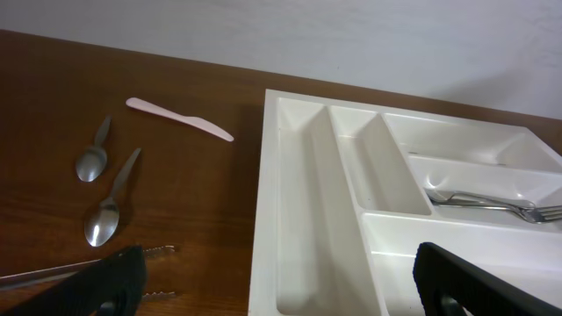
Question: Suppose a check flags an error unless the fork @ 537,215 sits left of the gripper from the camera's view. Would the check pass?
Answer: no

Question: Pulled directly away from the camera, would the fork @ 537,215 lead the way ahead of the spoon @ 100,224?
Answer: yes

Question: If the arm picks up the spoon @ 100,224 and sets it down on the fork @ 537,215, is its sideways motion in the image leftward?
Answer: no

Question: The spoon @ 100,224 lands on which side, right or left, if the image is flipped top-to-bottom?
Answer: left

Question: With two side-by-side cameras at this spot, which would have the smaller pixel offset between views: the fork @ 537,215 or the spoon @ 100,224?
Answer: the fork

